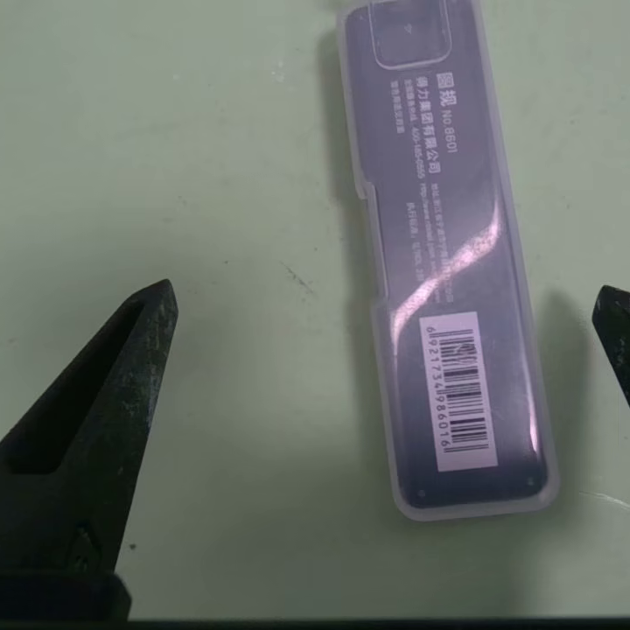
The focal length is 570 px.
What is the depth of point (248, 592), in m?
0.137
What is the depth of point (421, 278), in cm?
12.8
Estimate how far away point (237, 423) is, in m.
0.143
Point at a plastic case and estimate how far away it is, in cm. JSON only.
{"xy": [471, 451], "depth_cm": 12.2}
